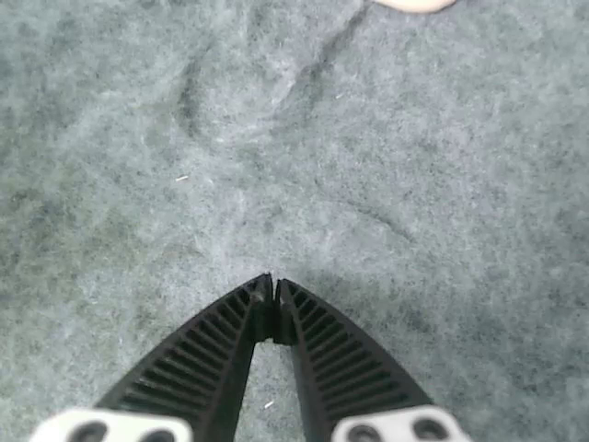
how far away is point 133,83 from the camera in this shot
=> 160 mm
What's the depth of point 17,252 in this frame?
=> 154 mm
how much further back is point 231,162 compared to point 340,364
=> 58 mm
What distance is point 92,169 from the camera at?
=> 156 mm
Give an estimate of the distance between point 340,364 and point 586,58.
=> 130 mm
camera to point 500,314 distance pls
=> 127 mm
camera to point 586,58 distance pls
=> 138 mm
